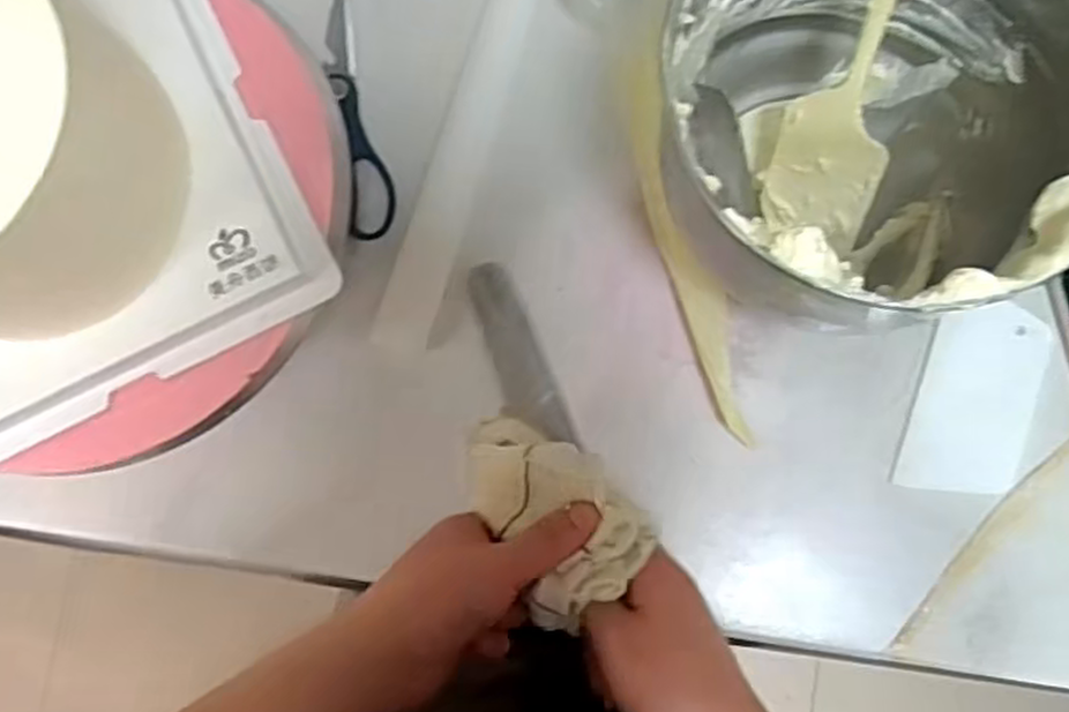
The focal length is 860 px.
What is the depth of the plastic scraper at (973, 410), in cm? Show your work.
Edges: (1002, 303), (950, 492)
Physical span ~ 13.1 cm
Apparent span = sqrt((1002 - 950)**2 + (492 - 303)**2) = 196 px
Distance = focal length * physical span / apparent span = 860 * 13.1 / 196 = 57.5 cm
